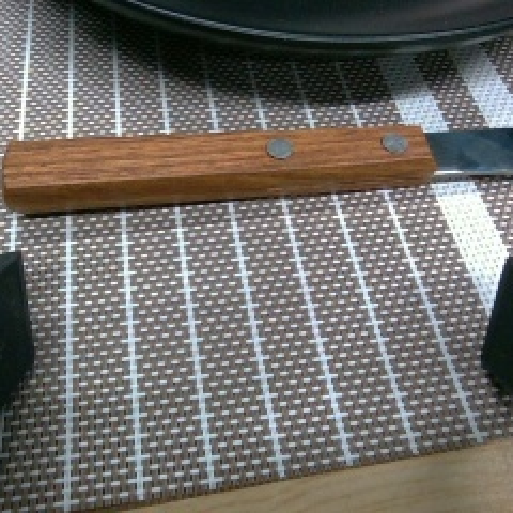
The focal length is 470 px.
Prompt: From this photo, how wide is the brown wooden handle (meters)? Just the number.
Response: 0.015

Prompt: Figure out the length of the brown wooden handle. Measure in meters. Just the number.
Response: 0.097

